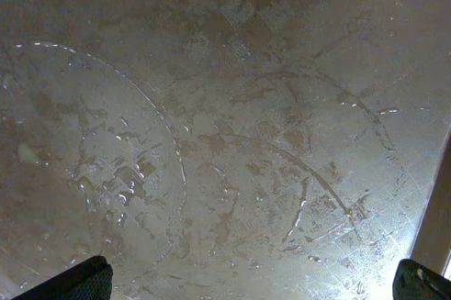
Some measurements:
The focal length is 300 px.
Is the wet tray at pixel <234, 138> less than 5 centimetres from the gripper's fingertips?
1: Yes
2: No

2: No

